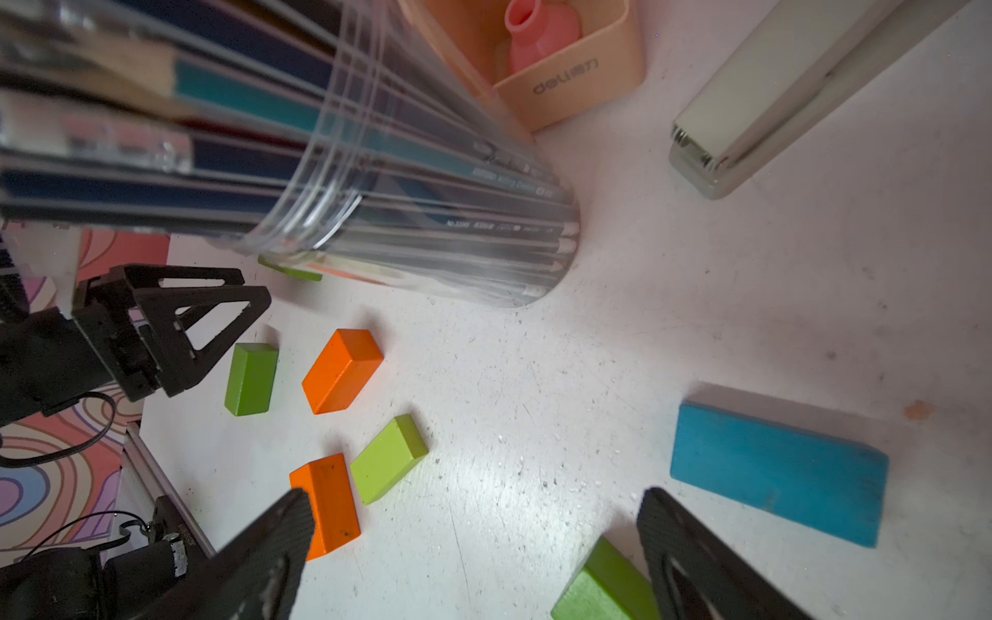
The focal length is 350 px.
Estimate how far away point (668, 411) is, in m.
0.162
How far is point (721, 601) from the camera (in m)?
0.065
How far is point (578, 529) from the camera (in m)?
0.179
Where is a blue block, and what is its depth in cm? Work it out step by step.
Position in the image: (778, 472)
Opposite edges: (769, 512), (789, 427)
Size in the image = sqrt((789 - 769)**2 + (512 - 427)**2) = 87 px
Physical size ~ 3.1 cm
Distance = focal length * physical size / size in the image = 350 * 3.1 / 87 = 12.5 cm
